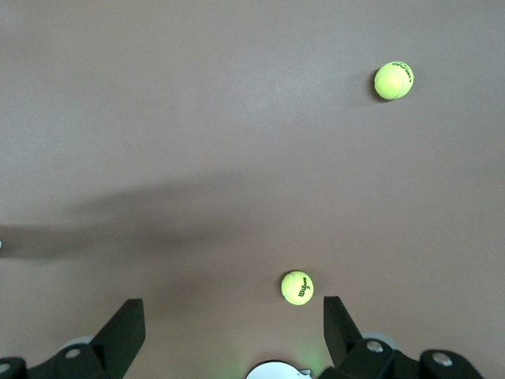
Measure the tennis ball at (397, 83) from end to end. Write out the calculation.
Physical span ~ 6.6 cm
Opposite edges: (381, 67), (406, 93)
Apparent span = sqrt((406 - 381)**2 + (93 - 67)**2) = 36 px
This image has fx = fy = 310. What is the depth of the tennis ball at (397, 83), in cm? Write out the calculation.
Depth = focal length * physical span / apparent span = 310 * 6.6 / 36 = 56.8 cm
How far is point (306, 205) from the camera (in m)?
0.651
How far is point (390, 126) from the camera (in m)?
0.616
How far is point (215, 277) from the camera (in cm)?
68.5
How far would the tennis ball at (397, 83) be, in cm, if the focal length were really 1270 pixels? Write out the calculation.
Depth = focal length * physical span / apparent span = 1270 * 6.6 / 36 = 232.8 cm
